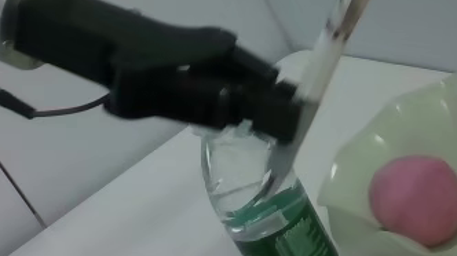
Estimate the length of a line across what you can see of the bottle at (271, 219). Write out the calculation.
Actual size ≈ 5.6 cm
Opposite edges: (234, 242), (307, 199)
Apparent size = √((307 - 234)² + (242 - 199)²) = 85 px
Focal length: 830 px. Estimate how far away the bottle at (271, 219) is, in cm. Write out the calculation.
Depth = focal length × actual size / apparent size = 830 × 5.6 / 85 = 54.7 cm
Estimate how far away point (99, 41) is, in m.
0.416
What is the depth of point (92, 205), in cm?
92.9
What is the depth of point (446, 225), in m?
0.560
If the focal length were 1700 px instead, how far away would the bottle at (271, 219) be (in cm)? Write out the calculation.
Depth = focal length × actual size / apparent size = 1700 × 5.6 / 85 = 112.0 cm
